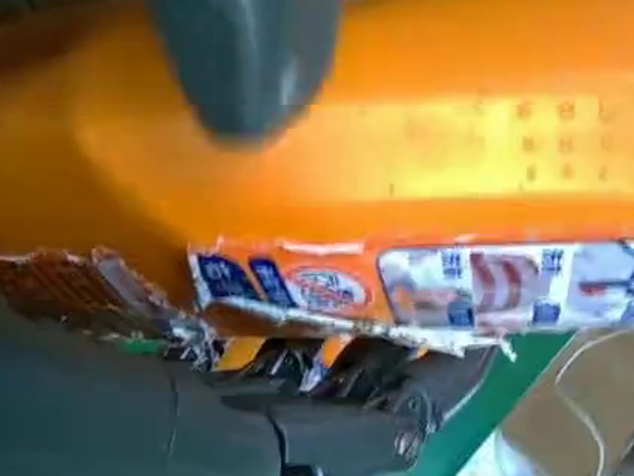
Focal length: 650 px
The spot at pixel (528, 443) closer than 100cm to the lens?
Yes.
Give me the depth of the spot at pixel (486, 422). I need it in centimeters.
72.4cm.
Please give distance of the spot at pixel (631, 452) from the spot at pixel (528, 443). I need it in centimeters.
11.7cm.
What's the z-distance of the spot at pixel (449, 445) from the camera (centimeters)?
69.4cm.
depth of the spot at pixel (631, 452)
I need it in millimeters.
709mm.
